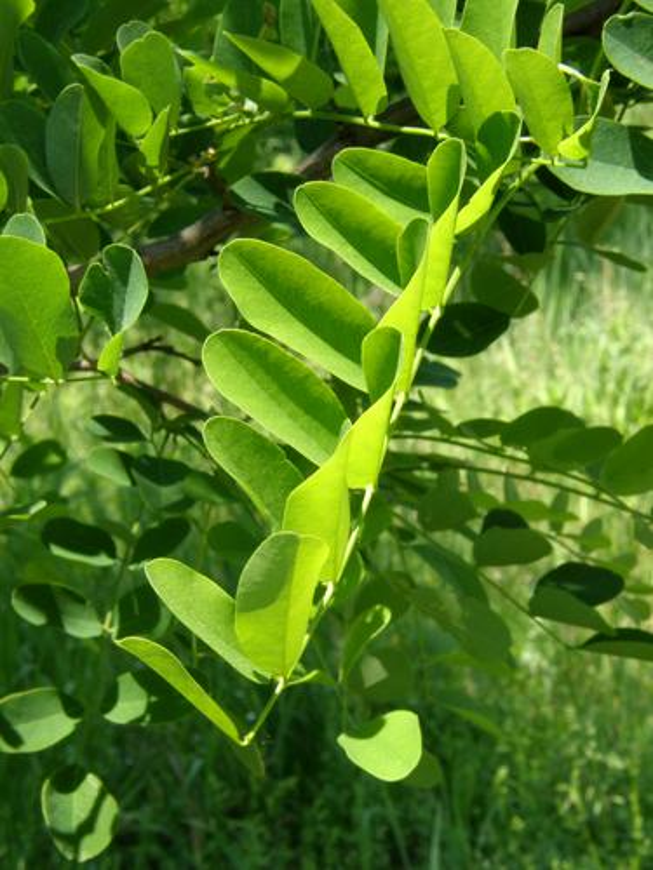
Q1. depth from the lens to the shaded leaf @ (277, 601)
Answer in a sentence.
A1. It's 51.1 centimetres away.

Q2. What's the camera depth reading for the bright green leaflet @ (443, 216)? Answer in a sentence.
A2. It's roughly 55.4 centimetres from the lens.

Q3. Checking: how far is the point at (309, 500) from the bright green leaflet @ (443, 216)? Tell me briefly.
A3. Around 8.1 centimetres.

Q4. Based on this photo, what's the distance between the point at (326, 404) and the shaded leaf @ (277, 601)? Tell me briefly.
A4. Somewhere around 8.4 centimetres.

